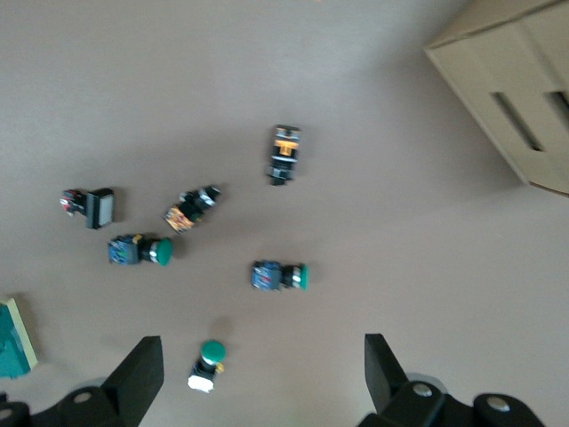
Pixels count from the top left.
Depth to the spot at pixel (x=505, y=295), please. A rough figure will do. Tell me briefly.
540 mm or so.

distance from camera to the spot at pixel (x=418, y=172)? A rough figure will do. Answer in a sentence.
I'd estimate 474 mm.

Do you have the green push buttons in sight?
Yes

